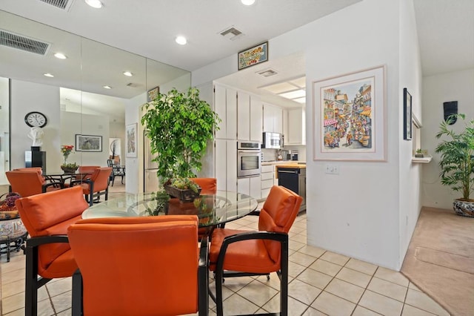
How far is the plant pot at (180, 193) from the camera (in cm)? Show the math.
Edges: (164, 190), (199, 194)
Actual size ≈ 32.5 cm
Size in the image = √((199 - 164)² + (194 - 190)²) = 35 px
Focal length ≈ 220 px
Distance = focal length · actual size / size in the image = 220 · 32.5 / 35 = 204.3 cm
